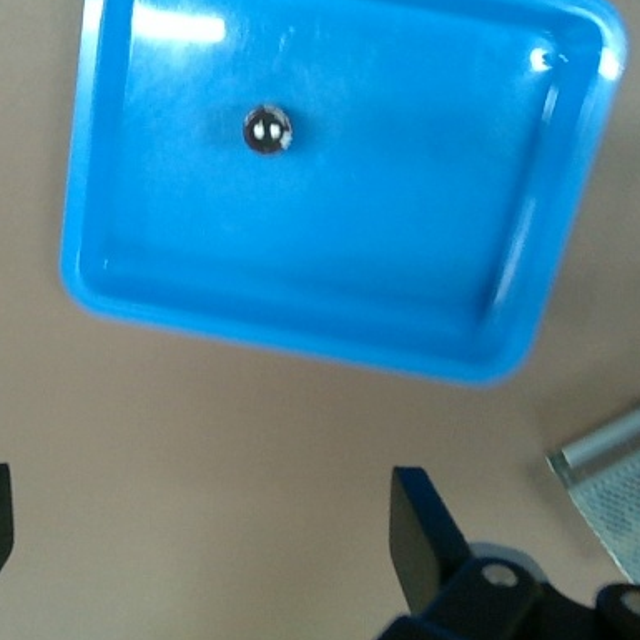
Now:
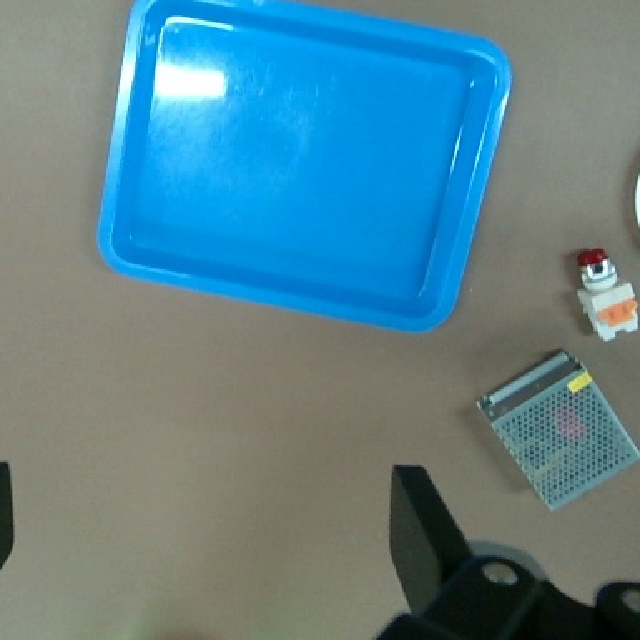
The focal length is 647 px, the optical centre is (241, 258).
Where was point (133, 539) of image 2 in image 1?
[124, 609]
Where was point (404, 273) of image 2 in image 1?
[461, 303]
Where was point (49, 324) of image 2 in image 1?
[7, 368]
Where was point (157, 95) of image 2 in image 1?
[132, 74]
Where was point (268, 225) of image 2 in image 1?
[284, 243]
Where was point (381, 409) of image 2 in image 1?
[425, 466]
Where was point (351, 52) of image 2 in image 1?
[398, 10]
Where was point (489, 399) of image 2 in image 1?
[563, 458]
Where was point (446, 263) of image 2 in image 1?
[520, 296]
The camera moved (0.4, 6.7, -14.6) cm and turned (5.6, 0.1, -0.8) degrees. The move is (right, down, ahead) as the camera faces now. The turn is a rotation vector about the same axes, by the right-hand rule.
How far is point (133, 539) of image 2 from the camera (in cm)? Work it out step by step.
In image 1: (124, 609)
Lens distortion: small
With the camera's turn undone = (124, 609) rotated by (-5.6, -0.1, 0.8) degrees = (110, 694)
Disparity in y = 694 − 539 = 155 px
Pixels from centre = 694 − 258 = 436 px
Depth = (focal length × move down − pixels from centre × move ahead) ÷ disparity = (647 × 6.7 − 436 × (-14.6)) ÷ 155 = (4334.9 − (-6365.6)) ÷ 155 = 10700.5 ÷ 155 = 69.0 cm
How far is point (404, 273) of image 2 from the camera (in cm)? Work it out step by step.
In image 1: (461, 303)
Lens distortion: small
With the camera's turn undone = (461, 303) rotated by (-5.6, -0.1, 0.8) degrees = (461, 370)
Disparity in y = 370 − 273 = 97 px
Pixels from centre = 370 − 258 = 112 px
Depth = (focal length × move down − pixels from centre × move ahead) ÷ disparity = (647 × 6.7 − 112 × (-14.6)) ÷ 97 = (4334.9 − (-1635.2)) ÷ 97 = 5970.1 ÷ 97 = 61.5 cm
